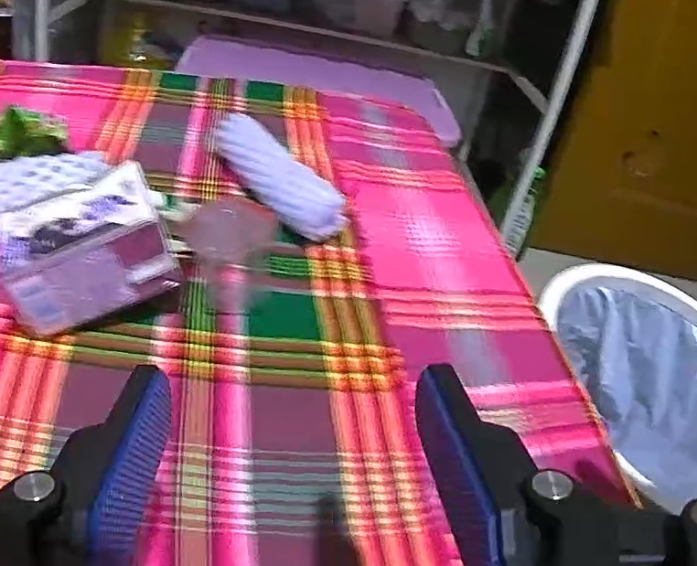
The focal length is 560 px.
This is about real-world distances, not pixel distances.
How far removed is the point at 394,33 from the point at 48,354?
3.878 feet

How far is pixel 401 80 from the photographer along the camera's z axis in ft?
3.833

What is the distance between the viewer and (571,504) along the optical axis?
7.7 cm

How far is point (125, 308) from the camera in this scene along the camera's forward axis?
0.243 metres

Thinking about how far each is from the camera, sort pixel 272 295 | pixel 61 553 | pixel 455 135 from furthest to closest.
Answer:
pixel 455 135
pixel 272 295
pixel 61 553

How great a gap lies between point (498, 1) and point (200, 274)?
4.158ft

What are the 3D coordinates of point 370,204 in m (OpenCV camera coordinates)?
(0.015, -0.051, 0.363)

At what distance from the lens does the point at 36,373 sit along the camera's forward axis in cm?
20.1

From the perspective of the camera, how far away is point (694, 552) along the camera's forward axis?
6.4 centimetres

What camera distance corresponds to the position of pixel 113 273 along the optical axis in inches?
8.30

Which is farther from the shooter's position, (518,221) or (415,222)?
(518,221)

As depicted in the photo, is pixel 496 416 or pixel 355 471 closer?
pixel 355 471

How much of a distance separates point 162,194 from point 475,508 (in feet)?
0.928

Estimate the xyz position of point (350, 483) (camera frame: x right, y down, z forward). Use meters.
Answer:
(0.002, 0.076, 0.204)

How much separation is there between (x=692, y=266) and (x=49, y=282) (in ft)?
5.533

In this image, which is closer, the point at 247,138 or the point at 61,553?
the point at 61,553

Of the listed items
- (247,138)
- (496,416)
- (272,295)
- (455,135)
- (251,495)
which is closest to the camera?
(251,495)

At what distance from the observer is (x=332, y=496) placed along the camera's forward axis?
0.197 meters

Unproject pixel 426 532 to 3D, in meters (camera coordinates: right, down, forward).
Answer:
(0.030, 0.093, 0.193)

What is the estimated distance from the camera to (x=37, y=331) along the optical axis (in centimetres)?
21.0

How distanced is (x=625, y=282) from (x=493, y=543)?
1.350 ft

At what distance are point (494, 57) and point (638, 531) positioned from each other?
4.404ft

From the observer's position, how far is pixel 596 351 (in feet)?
1.489
